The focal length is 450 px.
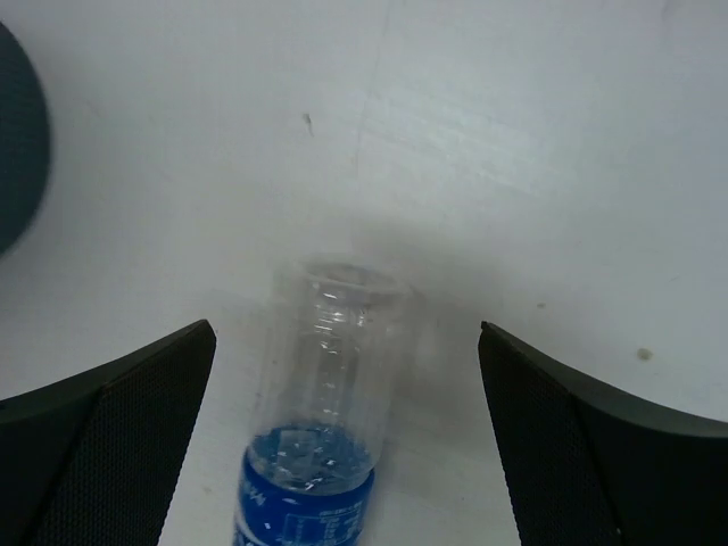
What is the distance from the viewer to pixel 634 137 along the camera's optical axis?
0.699ft

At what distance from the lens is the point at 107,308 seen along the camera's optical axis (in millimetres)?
269

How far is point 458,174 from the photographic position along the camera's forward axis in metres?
0.228

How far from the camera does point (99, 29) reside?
9.74 inches

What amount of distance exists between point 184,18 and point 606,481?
27.8 centimetres

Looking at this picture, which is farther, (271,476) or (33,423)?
(271,476)

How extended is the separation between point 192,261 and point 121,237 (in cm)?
4.7

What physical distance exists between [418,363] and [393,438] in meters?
0.047

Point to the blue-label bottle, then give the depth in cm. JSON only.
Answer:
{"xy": [329, 386], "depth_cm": 25.3}

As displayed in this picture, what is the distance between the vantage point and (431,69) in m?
0.223

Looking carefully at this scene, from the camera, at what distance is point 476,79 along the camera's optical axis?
0.724ft

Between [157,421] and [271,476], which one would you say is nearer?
[157,421]

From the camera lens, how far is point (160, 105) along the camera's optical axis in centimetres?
24.8

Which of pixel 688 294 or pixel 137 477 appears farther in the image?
pixel 688 294

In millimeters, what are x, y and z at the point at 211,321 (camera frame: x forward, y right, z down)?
(259, -89, 24)

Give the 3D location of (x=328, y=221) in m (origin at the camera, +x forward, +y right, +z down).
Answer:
(0.241, -0.020, -0.032)

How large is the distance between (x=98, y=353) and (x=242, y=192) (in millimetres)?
138

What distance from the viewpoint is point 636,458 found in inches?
2.49
